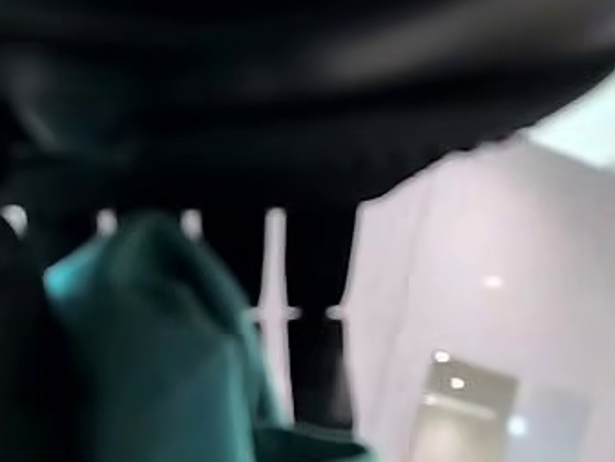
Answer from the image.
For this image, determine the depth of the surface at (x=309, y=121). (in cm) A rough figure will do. 6 cm
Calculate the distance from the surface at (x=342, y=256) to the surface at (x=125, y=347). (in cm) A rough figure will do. 6 cm
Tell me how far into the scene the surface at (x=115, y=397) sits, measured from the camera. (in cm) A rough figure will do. 7 cm
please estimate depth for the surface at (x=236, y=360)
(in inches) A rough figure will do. 3 in
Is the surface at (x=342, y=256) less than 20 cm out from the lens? yes
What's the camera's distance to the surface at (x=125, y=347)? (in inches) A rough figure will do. 3 in
